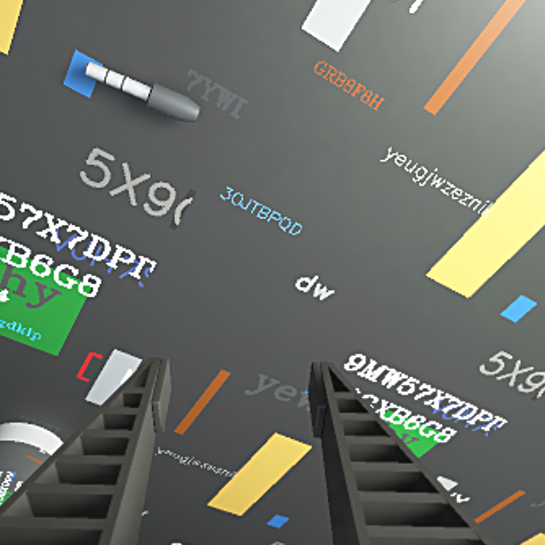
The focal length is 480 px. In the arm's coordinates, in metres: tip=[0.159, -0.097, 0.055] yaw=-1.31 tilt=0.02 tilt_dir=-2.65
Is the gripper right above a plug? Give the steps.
Plug: pixel (144, 92)
Going straight down, the gripper lands at: (243, 188)
Offset right in the image ≈ -0.046 m
Offset up in the image ≈ 0.050 m
Image right, in the arm's axes = (cos(yaw), sin(yaw)) = (cos(-1.31), sin(-1.31)) = (0.258, -0.966)
Image up, in the arm's axes = (-sin(yaw), cos(yaw)) = (0.966, 0.258)
Move = offset right × image right + offset up × image up = -0.046 × (0.258, -0.966) + 0.050 × (0.966, 0.258) = (0.036, 0.057) m
New position = tip + move = (0.159, -0.097) + (0.036, 0.057) = (0.195, -0.040) m
Length of the move = √(0.036² + 0.057²) = 0.067 m
Lined up (within 0.02 m)? 0.067 ≥ 0.02, so no
